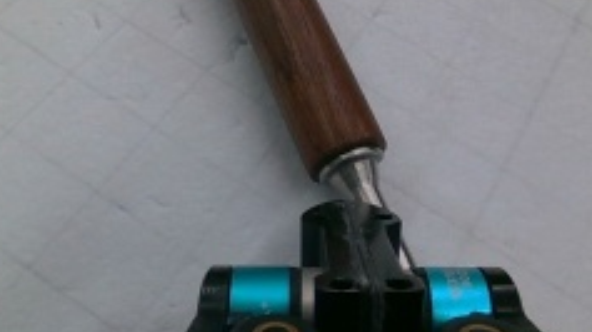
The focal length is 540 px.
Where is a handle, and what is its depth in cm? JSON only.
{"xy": [296, 51], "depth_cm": 9.6}
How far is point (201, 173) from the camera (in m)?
0.117
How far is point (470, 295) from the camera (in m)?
0.078
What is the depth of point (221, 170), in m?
0.118
